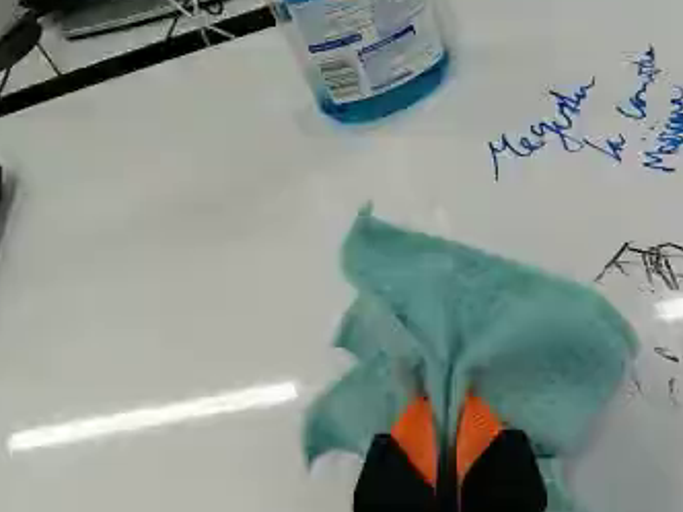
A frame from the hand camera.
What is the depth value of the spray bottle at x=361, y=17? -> 13.9 in.
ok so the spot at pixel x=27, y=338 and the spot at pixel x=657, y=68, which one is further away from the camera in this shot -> The spot at pixel x=27, y=338.
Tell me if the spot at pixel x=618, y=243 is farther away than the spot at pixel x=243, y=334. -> No.
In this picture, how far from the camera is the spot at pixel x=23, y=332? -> 16.4 in.
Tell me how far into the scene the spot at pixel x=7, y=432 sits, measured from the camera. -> 14.4 in.
